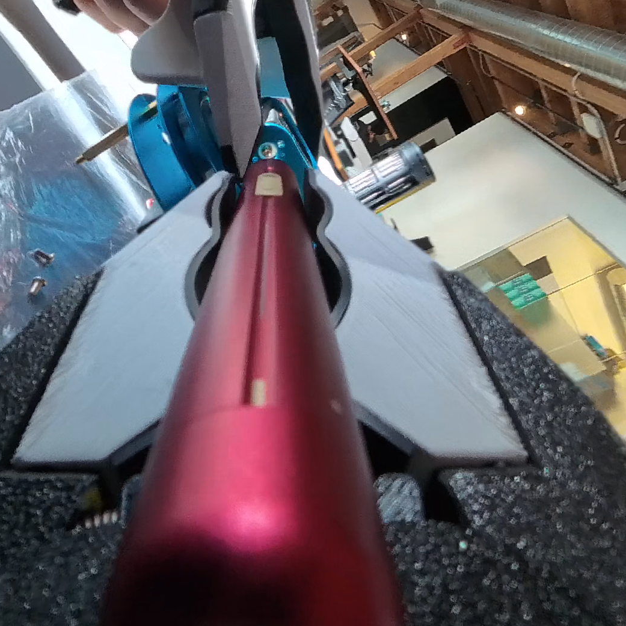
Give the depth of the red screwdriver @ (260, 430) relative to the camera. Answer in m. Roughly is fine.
It's about 0.05 meters away.
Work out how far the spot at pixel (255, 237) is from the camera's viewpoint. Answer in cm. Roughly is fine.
Approximately 9 centimeters.
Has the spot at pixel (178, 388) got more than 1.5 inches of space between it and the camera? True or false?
true
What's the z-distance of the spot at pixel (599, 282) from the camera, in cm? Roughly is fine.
The camera is 502 centimeters from the spot at pixel (599, 282).
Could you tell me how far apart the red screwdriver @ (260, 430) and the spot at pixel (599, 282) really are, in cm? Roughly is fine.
It's about 571 centimeters.
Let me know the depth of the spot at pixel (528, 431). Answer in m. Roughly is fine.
0.07 meters from the camera.
